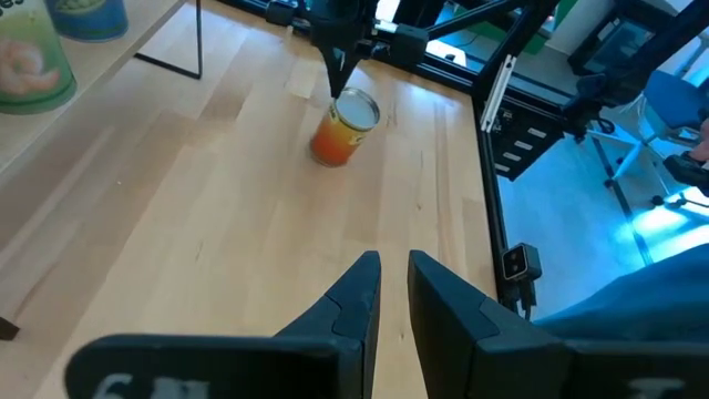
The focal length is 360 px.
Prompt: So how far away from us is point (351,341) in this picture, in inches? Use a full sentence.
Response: The z-distance from the camera to point (351,341) is 2.2 in.

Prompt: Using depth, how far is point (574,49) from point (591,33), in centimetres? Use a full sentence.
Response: As the crow flies, point (574,49) to point (591,33) is 18.1 cm.

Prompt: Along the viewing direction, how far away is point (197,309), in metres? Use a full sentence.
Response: From where the picture was taken, point (197,309) is about 0.372 m away.

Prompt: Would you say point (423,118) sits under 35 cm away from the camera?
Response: No

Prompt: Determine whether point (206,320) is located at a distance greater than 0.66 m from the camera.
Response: No

